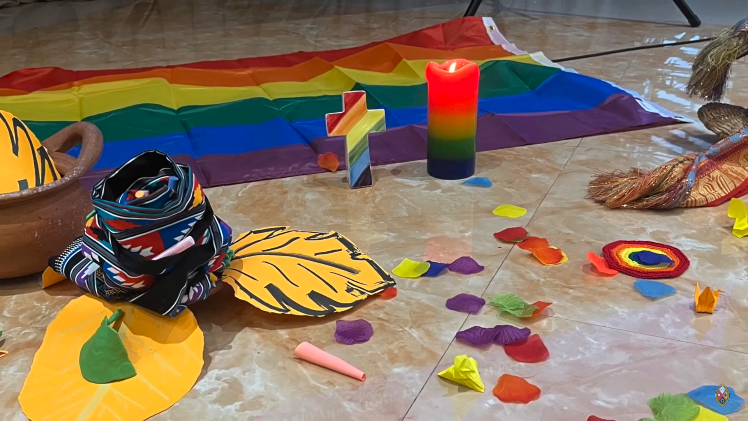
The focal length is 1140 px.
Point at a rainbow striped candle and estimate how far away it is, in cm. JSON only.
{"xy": [452, 118], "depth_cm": 190.6}
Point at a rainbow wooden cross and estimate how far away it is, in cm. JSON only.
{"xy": [356, 135], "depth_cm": 189.5}
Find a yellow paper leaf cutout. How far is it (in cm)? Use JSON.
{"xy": [302, 271], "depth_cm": 159.8}
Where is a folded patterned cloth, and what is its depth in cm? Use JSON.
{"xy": [148, 237], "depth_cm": 142.6}
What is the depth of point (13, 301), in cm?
160.5
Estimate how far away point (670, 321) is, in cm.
151.5
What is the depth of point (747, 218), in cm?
174.0
